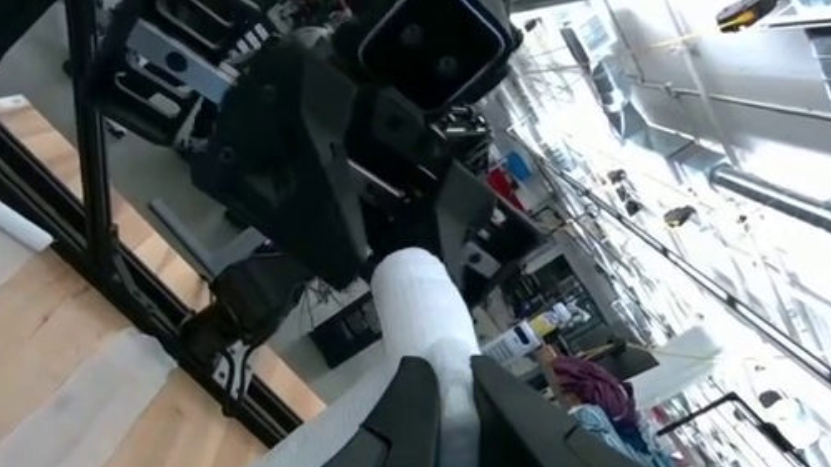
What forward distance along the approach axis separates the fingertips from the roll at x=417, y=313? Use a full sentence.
Depth-wise, along the approach, the roll at x=417, y=313 lies in front of the fingers by 0.6 inches.
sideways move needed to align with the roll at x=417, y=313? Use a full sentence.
Centering the tool tip on the roll at x=417, y=313 calls for a sideways translation of 0.2 inches left.
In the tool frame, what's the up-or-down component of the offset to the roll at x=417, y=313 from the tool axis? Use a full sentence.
In end-effector coordinates, the vertical delta from the gripper's pointing axis to the roll at x=417, y=313 is 0.3 inches up.
